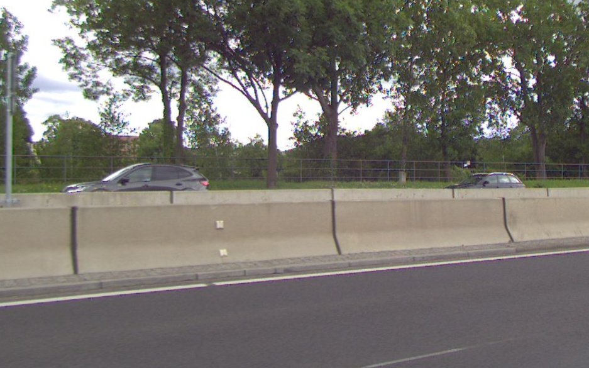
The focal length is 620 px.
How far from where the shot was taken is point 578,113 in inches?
2009

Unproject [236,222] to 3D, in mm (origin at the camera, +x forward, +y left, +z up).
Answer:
(8317, 758, -486)

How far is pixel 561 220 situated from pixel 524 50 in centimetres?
3335

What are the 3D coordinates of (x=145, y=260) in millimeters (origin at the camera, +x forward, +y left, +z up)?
(7612, 1769, -870)

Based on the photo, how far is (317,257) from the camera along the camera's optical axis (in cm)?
819

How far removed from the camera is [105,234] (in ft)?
24.7

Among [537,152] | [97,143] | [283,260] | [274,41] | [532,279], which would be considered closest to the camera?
[532,279]

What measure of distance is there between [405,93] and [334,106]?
5144mm

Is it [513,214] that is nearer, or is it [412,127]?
[513,214]

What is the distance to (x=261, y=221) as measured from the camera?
8.48 meters

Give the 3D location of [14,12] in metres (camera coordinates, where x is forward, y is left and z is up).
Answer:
(32.87, 14.48, 8.55)

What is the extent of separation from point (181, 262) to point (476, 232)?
5.05 meters

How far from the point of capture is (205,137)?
129 ft

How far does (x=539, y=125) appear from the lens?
4636cm

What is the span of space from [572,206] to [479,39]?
32585mm

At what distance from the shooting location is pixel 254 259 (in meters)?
8.06

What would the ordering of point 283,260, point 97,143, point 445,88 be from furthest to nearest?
point 445,88, point 97,143, point 283,260

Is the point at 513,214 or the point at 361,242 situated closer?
the point at 361,242

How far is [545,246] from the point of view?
9933 millimetres

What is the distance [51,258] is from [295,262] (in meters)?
2.86

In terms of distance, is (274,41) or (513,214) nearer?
(513,214)

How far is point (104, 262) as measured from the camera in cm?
741

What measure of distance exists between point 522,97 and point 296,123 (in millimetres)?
17985
